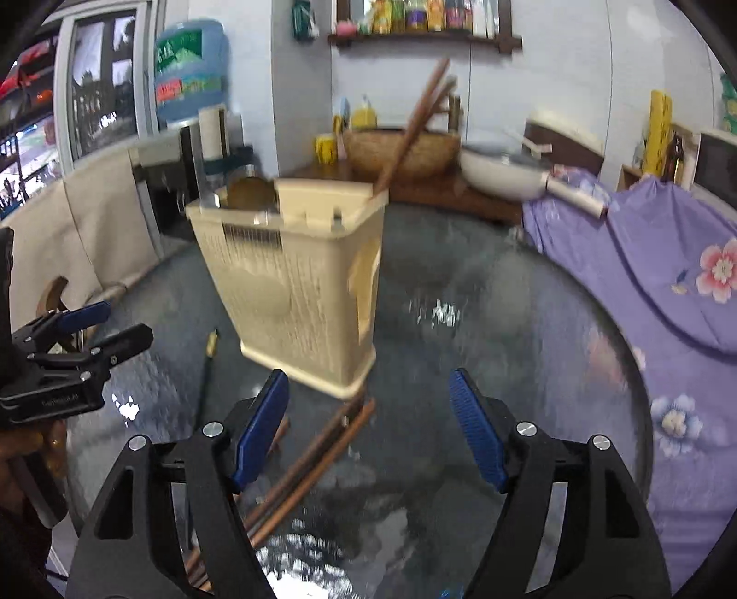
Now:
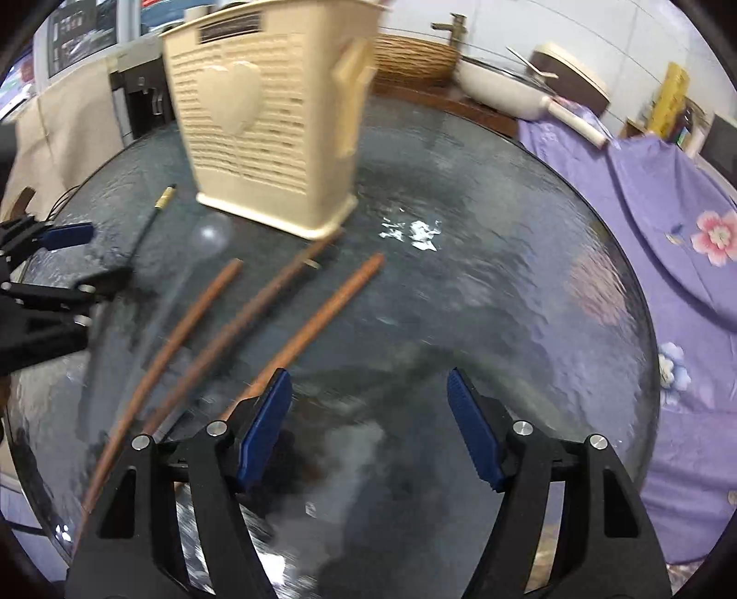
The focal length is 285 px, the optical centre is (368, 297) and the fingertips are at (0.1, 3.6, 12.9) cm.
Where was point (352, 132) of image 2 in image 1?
[367, 311]
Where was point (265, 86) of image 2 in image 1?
[291, 290]
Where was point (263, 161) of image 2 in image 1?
[297, 340]
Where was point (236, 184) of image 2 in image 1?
[275, 346]
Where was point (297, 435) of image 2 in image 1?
[341, 533]
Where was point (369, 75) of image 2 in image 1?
[379, 257]
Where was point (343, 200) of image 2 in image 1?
[367, 358]
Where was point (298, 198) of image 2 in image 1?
[329, 368]
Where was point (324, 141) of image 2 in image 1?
[345, 332]
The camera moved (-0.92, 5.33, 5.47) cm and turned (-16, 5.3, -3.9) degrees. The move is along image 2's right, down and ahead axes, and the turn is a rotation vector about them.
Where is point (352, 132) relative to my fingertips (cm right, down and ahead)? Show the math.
Same point in image 1: (367, 311)
Lens distortion: too large to triangulate
Estimated depth ≈ 15.8 cm
Right of the camera ≈ -1.0 cm
Down from the camera ≈ -10.4 cm
From the fingertips = (right, down, depth) - fingertips = (-1.0, -10.4, 15.8) - (0.1, 3.6, 12.9) = (-1.1, -14.0, 2.9) cm
Between the fingers? no
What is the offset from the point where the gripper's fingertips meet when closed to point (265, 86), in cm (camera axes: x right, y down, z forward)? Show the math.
Same point in image 1: (291, 290)
Lens distortion: too large to triangulate
Estimated depth ≈ 11.1 cm
Right of the camera ≈ -5.4 cm
Down from the camera ≈ -11.0 cm
From the fingertips = (right, down, depth) - fingertips = (-5.4, -11.0, 11.1) - (0.1, 3.6, 12.9) = (-5.5, -14.6, -1.8) cm
Between the fingers? no
